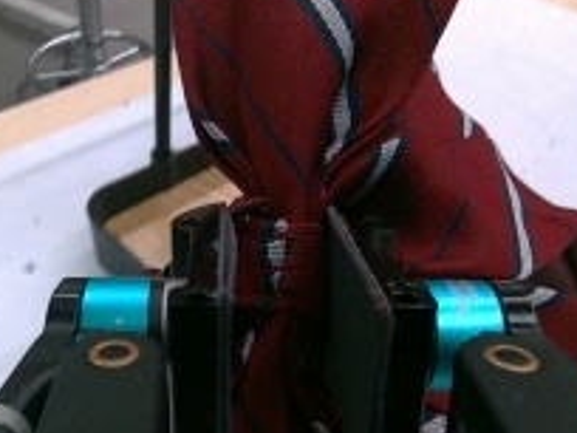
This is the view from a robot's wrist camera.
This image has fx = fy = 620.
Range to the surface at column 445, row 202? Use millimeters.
105 mm
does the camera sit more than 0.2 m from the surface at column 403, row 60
no
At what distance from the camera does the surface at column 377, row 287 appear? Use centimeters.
8.1 cm
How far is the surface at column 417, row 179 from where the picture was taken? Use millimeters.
106 mm
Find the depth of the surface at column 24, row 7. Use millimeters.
1794 mm
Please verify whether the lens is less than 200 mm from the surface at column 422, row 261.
yes
